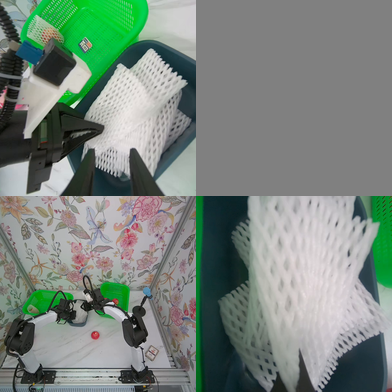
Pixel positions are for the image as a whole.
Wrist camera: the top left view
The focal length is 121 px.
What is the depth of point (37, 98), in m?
0.126
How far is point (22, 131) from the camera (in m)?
0.123
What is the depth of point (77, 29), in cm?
42.0
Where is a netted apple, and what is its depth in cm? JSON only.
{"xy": [47, 33], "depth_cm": 38.3}
